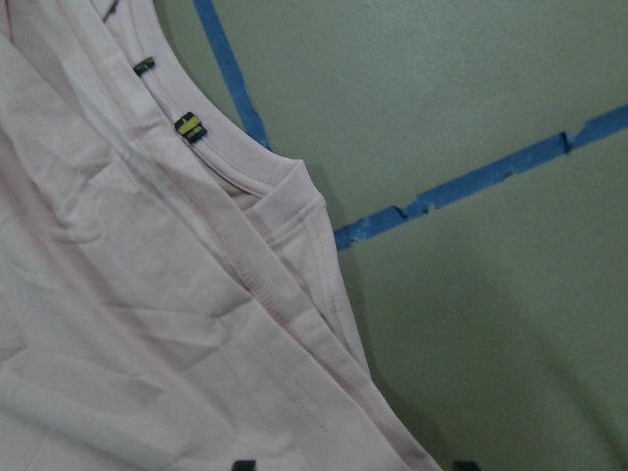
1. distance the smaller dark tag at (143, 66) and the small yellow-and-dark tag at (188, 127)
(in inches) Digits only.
1.9
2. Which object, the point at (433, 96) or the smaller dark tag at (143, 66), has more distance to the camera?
smaller dark tag at (143, 66)
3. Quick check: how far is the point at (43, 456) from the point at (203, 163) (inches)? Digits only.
6.3
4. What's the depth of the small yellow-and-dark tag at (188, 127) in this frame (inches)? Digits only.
9.2
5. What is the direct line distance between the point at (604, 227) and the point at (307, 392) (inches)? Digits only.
5.7
